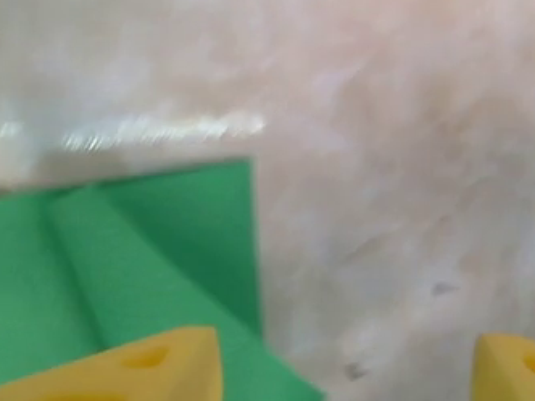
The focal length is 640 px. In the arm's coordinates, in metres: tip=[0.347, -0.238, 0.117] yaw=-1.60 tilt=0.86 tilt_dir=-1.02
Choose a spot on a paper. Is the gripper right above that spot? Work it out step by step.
Paper: at (81, 269)
Where the gripper would land: (78, 249)
Offset right in the picture ≈ 0.001 m
Offset up in the picture ≈ -0.006 m
Picture right, in the arm's axes = (cos(yaw), sin(yaw)) = (cos(-1.60), sin(-1.60)) = (-0.029, -1.000)
Picture up, in the arm's axes = (-sin(yaw), cos(yaw)) = (1.000, -0.029)
Move = offset right × picture right + offset up × picture up = 0.001 × (-0.029, -1.000) + (-0.006) × (1.000, -0.029) = (-0.006, -0.001) m
Target = tip + move = (0.347, -0.238) + (-0.006, -0.001) = (0.341, -0.239) m
Distance to move = √((-0.006)² + (-0.001)²) = 0.006 m
Lined up (within 0.02 m)? 0.006 < 0.02, so yes
